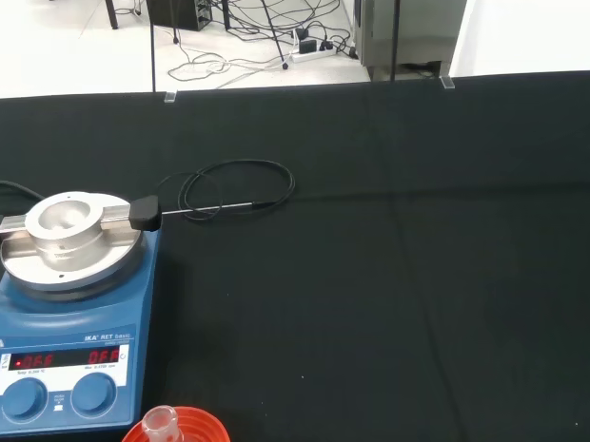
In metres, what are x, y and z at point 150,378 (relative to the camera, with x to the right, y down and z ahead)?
(-0.144, 0.158, 0.585)

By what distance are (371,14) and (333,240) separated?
1.678 metres

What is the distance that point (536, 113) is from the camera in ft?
3.154

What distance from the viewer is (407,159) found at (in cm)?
87.0

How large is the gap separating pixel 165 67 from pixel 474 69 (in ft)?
4.754

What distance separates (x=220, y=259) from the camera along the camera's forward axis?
71.2cm

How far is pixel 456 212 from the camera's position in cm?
77.4

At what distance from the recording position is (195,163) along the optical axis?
34.25 inches

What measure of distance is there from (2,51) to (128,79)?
0.665m

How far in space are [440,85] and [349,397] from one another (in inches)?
26.29

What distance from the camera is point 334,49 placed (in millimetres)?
2560

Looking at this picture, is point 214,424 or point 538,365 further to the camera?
point 538,365

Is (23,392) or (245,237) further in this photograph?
(245,237)

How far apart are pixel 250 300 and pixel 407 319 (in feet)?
0.578

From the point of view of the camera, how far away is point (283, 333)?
0.624m

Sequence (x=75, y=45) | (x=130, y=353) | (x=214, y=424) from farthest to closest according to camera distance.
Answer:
(x=75, y=45), (x=130, y=353), (x=214, y=424)

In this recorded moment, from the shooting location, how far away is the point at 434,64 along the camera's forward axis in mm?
2415

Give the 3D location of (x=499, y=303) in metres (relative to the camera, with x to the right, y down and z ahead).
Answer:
(0.228, 0.093, 0.652)

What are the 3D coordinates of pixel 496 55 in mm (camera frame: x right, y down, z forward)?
(475, -392, 1384)

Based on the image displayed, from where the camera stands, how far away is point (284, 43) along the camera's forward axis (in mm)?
2640

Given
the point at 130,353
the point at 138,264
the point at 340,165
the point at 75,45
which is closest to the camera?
the point at 130,353

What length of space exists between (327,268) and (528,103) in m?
0.526

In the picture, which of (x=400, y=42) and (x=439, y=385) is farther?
(x=400, y=42)
